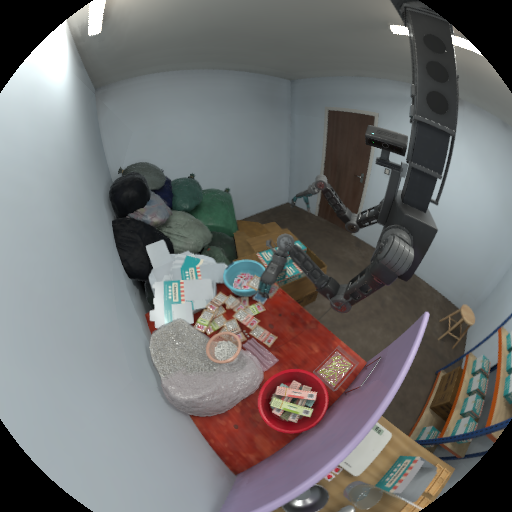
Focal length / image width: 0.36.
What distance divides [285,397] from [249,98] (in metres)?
3.341

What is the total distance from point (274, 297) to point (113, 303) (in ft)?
2.925

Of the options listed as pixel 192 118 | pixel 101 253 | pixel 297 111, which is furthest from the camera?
pixel 297 111

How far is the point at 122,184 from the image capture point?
1133 mm

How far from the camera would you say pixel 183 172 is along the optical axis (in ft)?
7.237

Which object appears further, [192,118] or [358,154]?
[358,154]

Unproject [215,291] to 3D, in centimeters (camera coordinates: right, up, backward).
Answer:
(-25.7, -22.6, -112.8)

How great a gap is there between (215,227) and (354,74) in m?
2.857

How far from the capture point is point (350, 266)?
229.0 centimetres

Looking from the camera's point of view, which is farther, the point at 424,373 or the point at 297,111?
the point at 297,111

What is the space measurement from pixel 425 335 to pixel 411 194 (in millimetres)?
2042

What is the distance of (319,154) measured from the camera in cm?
266.2

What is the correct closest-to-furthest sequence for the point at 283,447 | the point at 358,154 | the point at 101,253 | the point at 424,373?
the point at 283,447
the point at 101,253
the point at 424,373
the point at 358,154

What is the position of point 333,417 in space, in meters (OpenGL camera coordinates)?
(0.287, -0.599, -0.445)

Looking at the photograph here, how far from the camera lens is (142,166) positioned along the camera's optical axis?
1.685 m

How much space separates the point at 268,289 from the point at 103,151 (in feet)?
7.506

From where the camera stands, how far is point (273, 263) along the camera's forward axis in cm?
73.2

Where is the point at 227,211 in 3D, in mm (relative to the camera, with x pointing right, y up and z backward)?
(-343, 535, -2138)

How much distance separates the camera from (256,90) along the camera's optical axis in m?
2.026

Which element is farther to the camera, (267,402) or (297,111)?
(297,111)

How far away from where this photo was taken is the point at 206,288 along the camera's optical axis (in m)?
1.106

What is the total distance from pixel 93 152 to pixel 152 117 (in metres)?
1.072

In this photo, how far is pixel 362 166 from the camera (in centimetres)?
216.3
